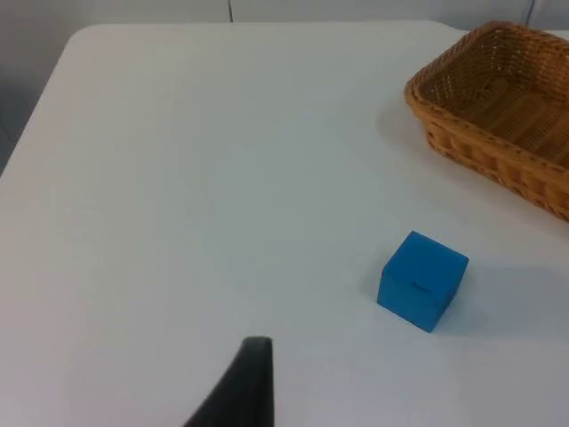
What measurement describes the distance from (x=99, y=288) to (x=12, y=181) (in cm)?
17.4

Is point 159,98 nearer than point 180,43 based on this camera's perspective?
Yes

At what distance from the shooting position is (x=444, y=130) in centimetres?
51.9

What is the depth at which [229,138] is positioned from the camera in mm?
591

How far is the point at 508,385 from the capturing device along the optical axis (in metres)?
0.406

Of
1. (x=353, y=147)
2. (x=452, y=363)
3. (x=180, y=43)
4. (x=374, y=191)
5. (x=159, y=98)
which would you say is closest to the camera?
(x=452, y=363)

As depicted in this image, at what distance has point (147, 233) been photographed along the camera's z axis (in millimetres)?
506

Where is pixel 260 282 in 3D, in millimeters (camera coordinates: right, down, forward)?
(-24, 51, 469)

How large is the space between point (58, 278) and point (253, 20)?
1.450ft

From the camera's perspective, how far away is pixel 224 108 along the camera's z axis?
0.622m

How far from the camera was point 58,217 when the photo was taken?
52.1 cm

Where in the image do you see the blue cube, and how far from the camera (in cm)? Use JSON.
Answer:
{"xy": [421, 279], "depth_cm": 41.1}

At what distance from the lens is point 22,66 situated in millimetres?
798

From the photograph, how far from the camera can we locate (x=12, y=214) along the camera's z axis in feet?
1.717

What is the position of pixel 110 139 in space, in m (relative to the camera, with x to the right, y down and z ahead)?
(-0.191, -0.091, 0.592)

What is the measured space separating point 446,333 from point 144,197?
1.004 feet

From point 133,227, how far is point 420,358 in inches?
11.02

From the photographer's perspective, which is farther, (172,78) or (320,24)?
(320,24)
